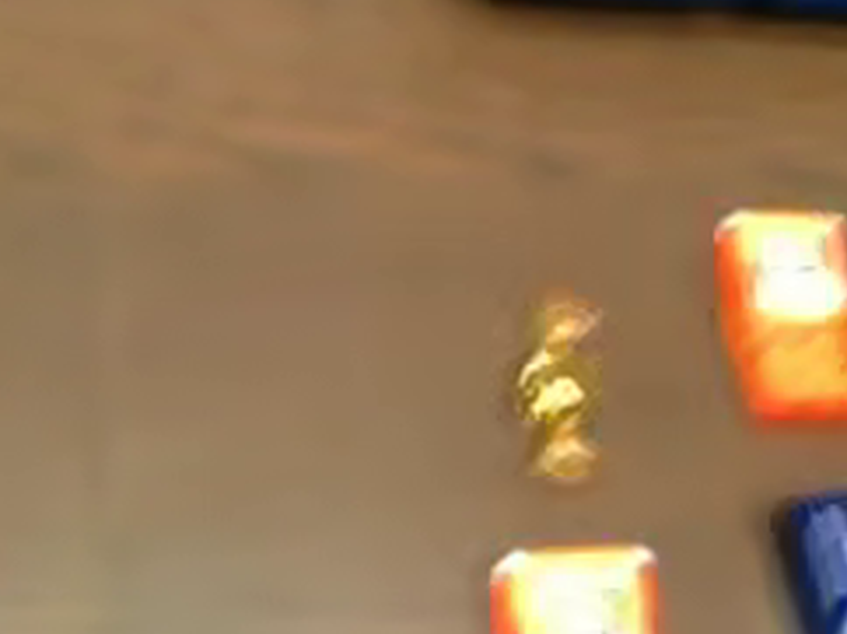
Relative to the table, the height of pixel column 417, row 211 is 0 cm.
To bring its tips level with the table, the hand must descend 19 cm.
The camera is 29 cm above the table.
